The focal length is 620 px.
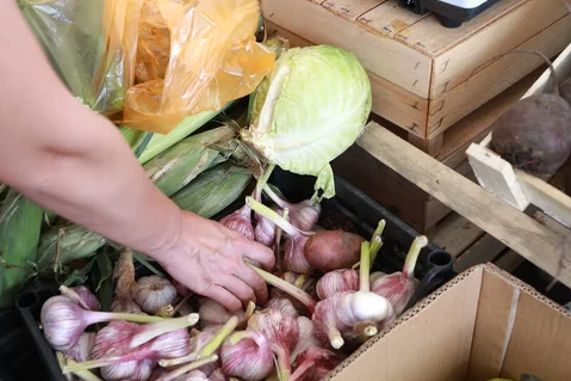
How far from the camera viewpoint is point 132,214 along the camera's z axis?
0.79 meters

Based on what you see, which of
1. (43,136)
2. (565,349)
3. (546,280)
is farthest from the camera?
(546,280)

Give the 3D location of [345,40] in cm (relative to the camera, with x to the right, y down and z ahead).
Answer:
(11, -28, 116)

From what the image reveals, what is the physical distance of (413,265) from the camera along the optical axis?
0.99 metres

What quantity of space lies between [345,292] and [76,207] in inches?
17.3

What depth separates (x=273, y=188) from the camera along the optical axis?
1.21m

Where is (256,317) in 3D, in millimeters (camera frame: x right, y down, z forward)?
(-44, 192, 944)

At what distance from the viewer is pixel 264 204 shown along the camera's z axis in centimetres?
117

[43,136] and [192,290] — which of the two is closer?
[43,136]

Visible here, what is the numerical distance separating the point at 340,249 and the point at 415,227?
0.96ft

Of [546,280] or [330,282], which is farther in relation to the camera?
[546,280]

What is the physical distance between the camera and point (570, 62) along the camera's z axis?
1.05 meters

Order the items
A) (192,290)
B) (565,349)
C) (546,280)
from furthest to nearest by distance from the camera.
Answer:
(546,280), (192,290), (565,349)

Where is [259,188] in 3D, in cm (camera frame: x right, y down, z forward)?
(-5, 0, 115)

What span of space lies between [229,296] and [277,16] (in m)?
0.60

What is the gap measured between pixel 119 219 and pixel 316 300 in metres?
0.42

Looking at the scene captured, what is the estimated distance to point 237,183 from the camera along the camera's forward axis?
3.96ft

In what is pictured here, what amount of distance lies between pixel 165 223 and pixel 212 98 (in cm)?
34

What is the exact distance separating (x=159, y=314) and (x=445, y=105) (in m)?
0.61

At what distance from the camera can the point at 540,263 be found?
91 cm

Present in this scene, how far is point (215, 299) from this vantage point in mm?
1002

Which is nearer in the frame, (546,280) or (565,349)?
(565,349)

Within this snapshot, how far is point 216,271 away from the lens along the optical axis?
3.23 feet
